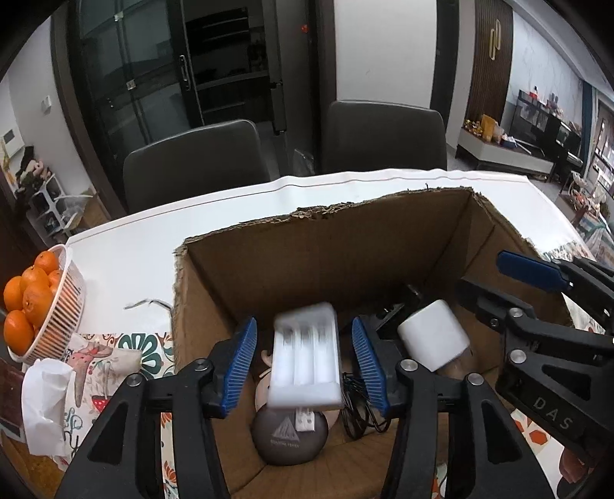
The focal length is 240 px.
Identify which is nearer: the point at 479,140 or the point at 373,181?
the point at 373,181

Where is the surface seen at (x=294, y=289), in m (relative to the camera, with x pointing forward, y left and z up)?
(0.191, 0.008, -0.024)

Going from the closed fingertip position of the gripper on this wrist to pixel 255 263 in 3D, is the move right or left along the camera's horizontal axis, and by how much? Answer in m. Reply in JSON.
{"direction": "left", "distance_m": 0.032}

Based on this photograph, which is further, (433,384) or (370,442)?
(370,442)

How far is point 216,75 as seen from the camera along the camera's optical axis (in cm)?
214.9

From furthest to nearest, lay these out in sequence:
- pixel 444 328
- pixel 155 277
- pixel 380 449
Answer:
pixel 155 277, pixel 444 328, pixel 380 449

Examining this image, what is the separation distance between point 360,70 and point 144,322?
130.9cm

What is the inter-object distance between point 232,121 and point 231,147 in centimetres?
6.5

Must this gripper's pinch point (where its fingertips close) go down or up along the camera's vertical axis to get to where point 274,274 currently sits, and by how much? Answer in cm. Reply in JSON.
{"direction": "up", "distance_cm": 2.5}

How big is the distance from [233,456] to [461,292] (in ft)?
0.504

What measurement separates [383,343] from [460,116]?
9.500 feet

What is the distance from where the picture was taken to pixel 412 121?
53.6cm

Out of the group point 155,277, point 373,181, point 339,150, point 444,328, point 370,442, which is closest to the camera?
point 370,442

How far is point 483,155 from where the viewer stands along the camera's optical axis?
1.671 m

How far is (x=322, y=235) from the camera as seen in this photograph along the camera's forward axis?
15.3 centimetres

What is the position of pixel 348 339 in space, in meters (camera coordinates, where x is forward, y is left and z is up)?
(0.225, -0.044, -0.078)

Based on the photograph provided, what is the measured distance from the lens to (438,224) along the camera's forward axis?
0.587 feet

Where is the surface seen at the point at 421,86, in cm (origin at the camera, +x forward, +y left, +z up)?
(94.0, -66.8, 99.3)

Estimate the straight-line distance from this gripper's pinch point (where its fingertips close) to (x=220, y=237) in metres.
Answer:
0.069

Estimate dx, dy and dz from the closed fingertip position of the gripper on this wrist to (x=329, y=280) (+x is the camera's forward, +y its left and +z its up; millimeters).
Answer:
(65, -21, 19)

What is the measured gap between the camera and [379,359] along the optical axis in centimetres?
8.1

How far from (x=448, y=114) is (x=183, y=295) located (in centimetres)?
310.8

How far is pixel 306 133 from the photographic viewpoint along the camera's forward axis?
1342 mm

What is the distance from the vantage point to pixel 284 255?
0.157 metres

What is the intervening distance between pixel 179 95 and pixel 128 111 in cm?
34.4

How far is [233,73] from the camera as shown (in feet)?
7.206

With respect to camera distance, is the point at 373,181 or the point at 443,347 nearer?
the point at 443,347
